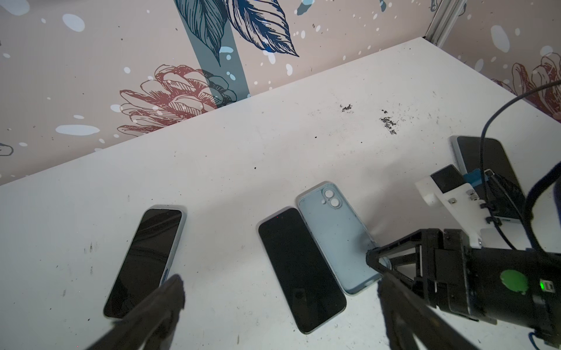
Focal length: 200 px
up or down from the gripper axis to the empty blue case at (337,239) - Down
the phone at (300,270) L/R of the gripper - Right
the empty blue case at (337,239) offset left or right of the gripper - Right by 9.1 centimetres
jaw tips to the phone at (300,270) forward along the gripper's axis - 13.0 centimetres
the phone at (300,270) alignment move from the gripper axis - Right by 3.2 centimetres, then down by 15.6 centimetres
